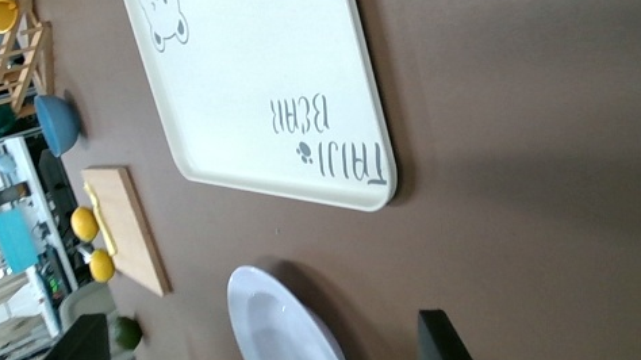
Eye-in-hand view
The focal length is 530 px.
Operator: How far forward until the jaws are level with the plate @ column 291, row 359?
(A) 7.2 inches
(B) 3.5 inches
(C) 14.9 inches
(D) 30.6 inches
Robot: (C) 14.9 inches
Operator: Based on the hand-eye camera, up or down to aim at the plate @ column 291, row 359?
(A) down
(B) up
Robot: (A) down
Operator: Measure the sideways offset of the plate @ column 291, row 359 from the jaws.
Robot: 0.2 inches right.
